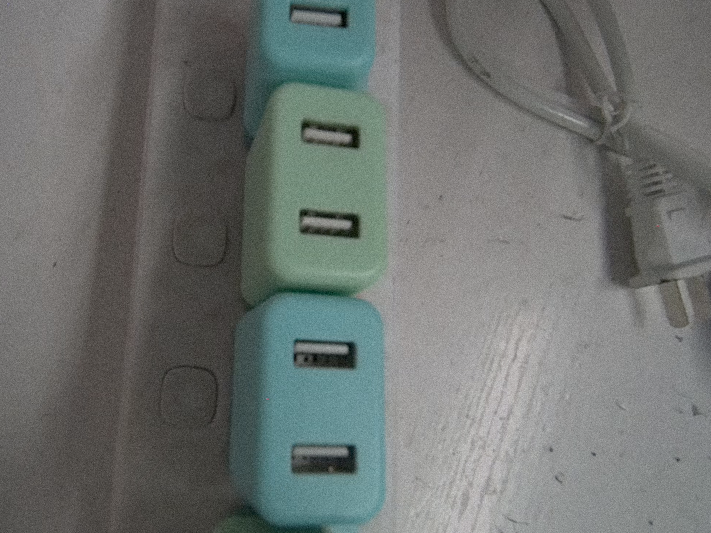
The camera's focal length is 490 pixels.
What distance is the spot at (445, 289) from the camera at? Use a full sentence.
The spot at (445, 289) is at a depth of 187 mm.
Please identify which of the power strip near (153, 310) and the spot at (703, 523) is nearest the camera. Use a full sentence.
When the power strip near (153, 310) and the spot at (703, 523) are compared by distance to the camera, the closer is the power strip near (153, 310).
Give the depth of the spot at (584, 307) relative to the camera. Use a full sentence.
The image puts the spot at (584, 307) at a depth of 201 mm.
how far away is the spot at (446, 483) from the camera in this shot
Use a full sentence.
The estimated depth of the spot at (446, 483) from the camera is 174 mm.
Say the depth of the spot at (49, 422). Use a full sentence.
Seen from the camera, the spot at (49, 422) lies at a depth of 141 mm.
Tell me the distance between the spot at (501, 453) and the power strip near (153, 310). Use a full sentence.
Taking depth into account, the spot at (501, 453) and the power strip near (153, 310) are 129 mm apart.
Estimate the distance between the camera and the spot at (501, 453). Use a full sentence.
The image puts the spot at (501, 453) at a depth of 182 mm.
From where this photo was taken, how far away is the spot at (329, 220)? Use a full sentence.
The range from the camera to the spot at (329, 220) is 100 mm.
